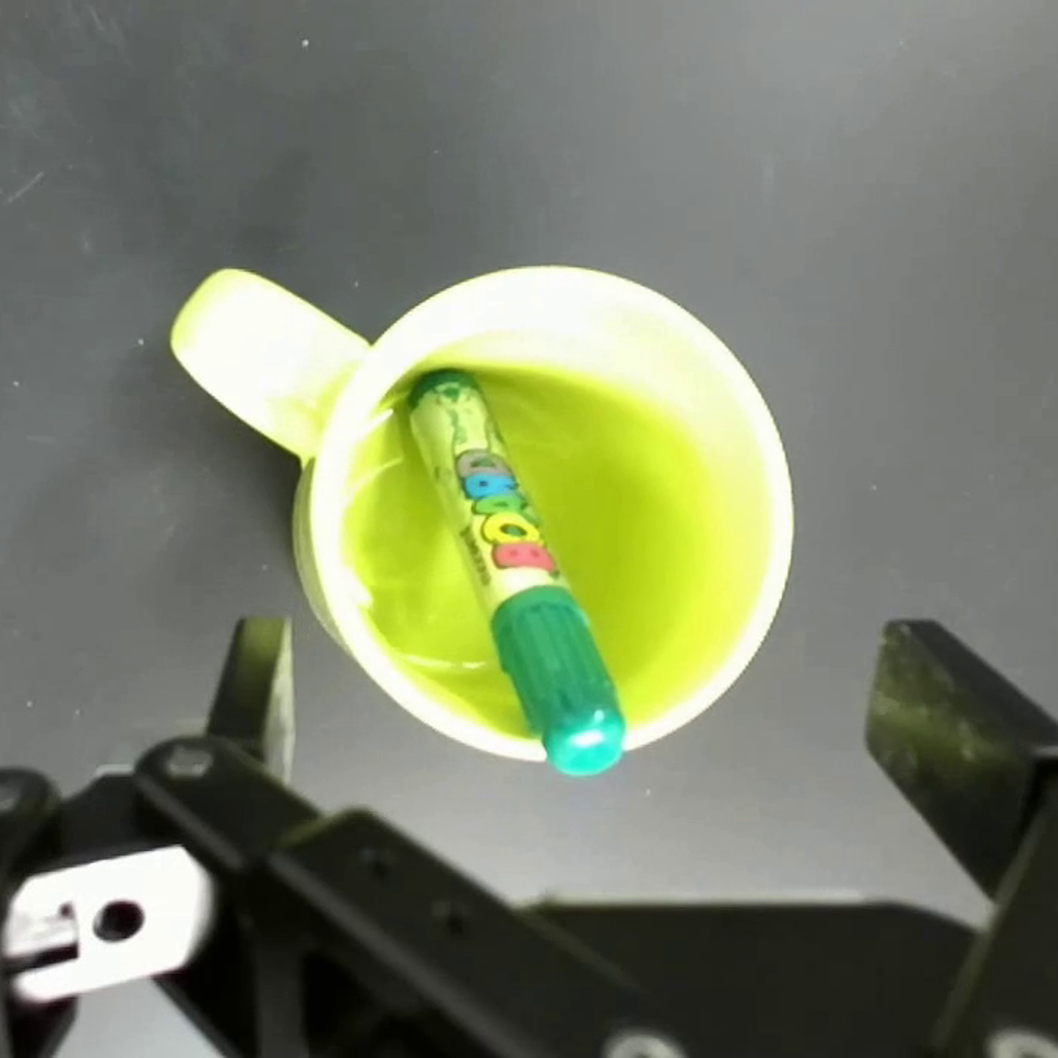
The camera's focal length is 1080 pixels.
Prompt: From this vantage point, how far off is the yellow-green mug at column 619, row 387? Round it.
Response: It's about 23 centimeters away.

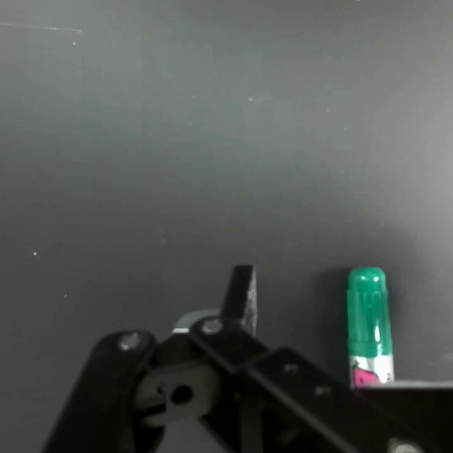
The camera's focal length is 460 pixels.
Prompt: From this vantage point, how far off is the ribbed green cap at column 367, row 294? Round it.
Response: It's about 18 centimeters away.

